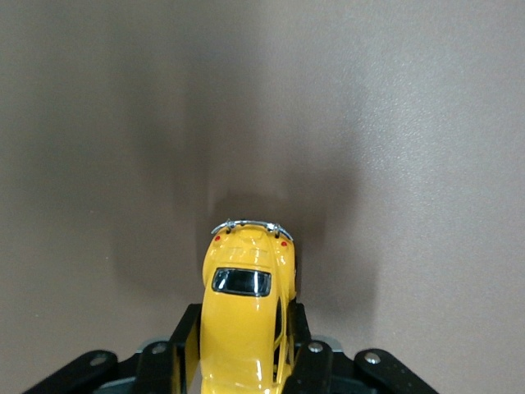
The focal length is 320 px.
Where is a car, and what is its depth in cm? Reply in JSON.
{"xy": [248, 267], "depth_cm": 13.5}
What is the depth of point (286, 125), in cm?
15.4
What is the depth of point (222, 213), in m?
0.166
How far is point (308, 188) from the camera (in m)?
0.157
